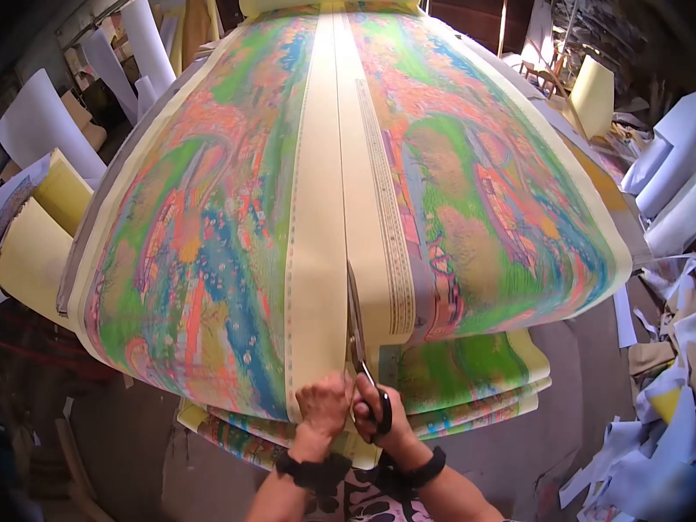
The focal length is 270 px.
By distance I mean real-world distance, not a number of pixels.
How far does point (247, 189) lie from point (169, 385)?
0.423m

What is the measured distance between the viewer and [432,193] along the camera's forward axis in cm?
50.4

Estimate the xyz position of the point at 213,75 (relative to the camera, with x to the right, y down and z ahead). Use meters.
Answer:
(-0.610, -0.847, 0.895)

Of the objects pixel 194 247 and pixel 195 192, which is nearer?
pixel 194 247

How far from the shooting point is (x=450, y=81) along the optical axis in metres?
0.785

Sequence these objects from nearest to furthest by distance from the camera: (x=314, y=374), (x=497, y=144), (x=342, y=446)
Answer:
(x=314, y=374) → (x=497, y=144) → (x=342, y=446)

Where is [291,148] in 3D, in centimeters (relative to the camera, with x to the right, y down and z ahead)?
(-13.0, -25.7, 56.7)

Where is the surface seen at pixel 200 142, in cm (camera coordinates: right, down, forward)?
(-43.0, -34.8, 64.6)

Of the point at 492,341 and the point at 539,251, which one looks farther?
the point at 492,341

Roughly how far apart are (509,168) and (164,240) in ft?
2.685

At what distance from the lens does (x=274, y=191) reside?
1.695ft

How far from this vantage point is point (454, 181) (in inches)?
20.52

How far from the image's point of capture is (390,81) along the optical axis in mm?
770

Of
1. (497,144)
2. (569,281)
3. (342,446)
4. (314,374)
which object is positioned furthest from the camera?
(342,446)

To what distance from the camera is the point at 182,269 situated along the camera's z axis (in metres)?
0.442

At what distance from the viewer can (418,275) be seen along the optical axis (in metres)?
0.413

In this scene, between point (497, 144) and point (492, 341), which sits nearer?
point (497, 144)

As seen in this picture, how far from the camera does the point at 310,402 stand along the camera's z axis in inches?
11.93

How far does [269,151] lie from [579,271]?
2.425 ft

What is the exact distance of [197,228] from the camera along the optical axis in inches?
19.18

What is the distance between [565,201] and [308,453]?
75.1 centimetres

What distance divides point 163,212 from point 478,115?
0.907m

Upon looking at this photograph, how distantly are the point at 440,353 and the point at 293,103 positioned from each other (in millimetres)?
945
